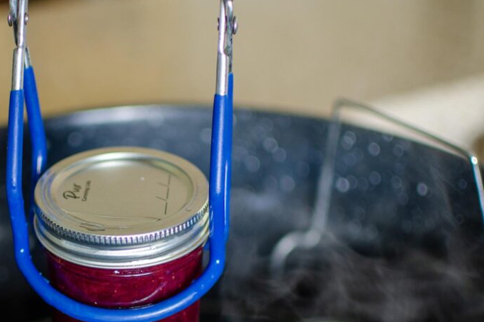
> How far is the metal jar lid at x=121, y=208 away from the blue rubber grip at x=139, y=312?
Estimated: 4.8 cm.
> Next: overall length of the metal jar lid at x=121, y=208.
I'd put the metal jar lid at x=121, y=208 at 7.1 cm.
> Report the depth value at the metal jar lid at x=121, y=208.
About 52.0 cm.
